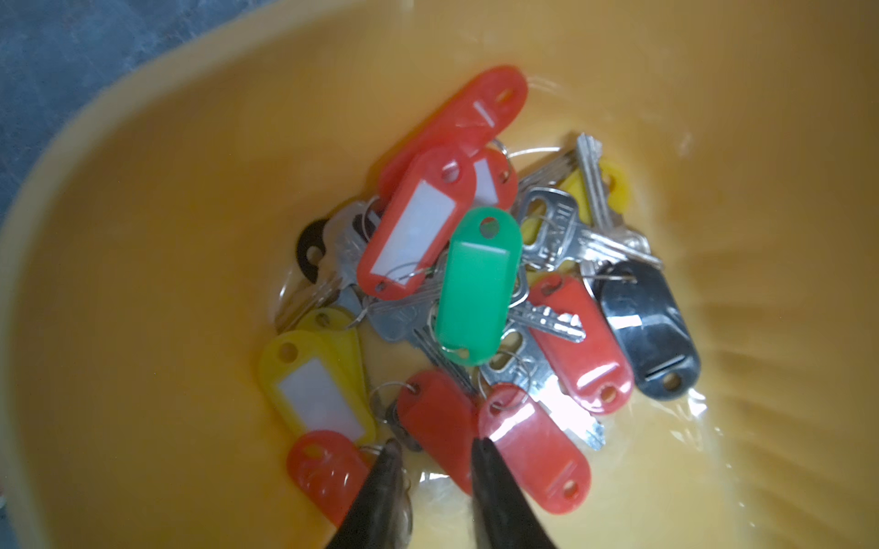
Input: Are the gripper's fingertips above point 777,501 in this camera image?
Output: Yes
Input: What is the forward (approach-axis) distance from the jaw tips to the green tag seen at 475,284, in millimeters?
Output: 23 mm
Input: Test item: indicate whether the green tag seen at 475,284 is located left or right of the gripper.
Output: Right
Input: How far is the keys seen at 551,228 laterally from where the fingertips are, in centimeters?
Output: Right: 3.8 cm
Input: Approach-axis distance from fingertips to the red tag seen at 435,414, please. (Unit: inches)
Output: 0.4 in
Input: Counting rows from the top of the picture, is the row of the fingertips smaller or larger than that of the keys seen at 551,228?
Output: Larger
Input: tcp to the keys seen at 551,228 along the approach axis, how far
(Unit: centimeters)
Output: 3.5 cm
